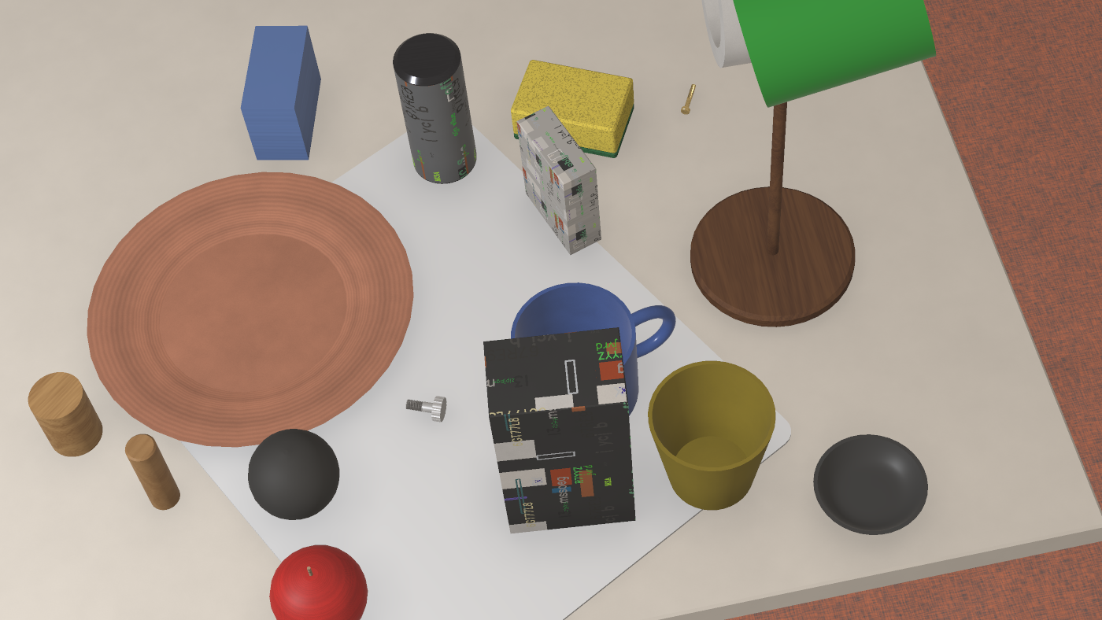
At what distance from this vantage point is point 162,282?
1.539 metres

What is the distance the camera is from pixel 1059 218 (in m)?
2.494

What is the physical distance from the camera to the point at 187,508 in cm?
143.4

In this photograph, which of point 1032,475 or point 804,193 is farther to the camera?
point 804,193

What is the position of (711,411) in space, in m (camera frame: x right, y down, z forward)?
(0.118, 0.074, 1.410)

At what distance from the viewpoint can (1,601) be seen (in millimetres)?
1402

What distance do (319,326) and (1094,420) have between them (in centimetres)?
118.2

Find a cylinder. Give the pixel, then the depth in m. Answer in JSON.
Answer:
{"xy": [65, 414], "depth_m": 1.419}

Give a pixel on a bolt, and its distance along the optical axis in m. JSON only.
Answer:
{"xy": [685, 108], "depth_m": 1.602}

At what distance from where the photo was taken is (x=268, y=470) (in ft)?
4.507

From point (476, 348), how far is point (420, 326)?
0.162 ft

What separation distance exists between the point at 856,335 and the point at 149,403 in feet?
1.790

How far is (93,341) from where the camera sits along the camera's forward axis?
4.925 feet

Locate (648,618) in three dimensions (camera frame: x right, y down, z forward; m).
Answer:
(0.070, 0.219, 1.362)

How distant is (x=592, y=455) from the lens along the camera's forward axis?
1.314m

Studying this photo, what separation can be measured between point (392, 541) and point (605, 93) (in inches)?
16.56

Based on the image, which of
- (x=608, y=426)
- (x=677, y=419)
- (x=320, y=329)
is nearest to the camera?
(x=608, y=426)

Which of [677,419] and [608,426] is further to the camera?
[677,419]

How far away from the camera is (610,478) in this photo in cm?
134.4
